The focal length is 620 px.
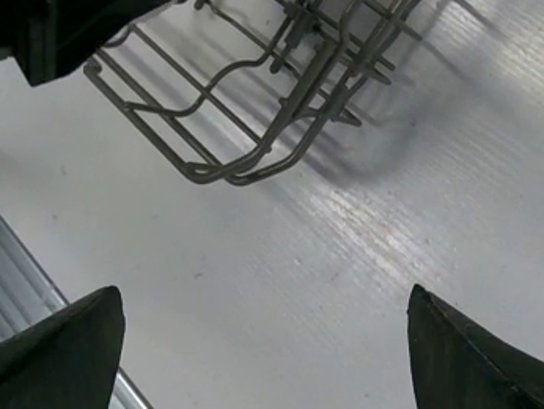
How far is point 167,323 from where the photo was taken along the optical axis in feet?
1.505

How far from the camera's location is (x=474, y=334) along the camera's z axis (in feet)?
0.356

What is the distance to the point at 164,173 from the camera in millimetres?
461

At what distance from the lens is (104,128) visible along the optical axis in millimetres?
496

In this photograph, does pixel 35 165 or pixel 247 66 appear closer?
pixel 247 66

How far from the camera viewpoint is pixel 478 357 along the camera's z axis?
9.6cm

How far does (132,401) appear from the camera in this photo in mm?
476

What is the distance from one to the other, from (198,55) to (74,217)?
17.6 cm

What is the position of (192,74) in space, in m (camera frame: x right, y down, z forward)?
(-0.057, -0.092, 0.446)

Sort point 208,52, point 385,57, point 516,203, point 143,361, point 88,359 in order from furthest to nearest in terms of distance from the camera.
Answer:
point 143,361 → point 208,52 → point 385,57 → point 516,203 → point 88,359

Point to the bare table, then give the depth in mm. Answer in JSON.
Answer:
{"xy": [524, 136], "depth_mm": 324}

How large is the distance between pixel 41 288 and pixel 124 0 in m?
0.333

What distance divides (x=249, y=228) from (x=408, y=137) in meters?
0.125

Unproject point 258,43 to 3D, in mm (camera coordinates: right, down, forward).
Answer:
(-9, -106, 410)

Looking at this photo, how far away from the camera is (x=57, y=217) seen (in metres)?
0.527

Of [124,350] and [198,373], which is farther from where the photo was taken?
[124,350]

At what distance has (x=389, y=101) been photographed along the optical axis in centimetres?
36.5

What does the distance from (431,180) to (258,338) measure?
158mm
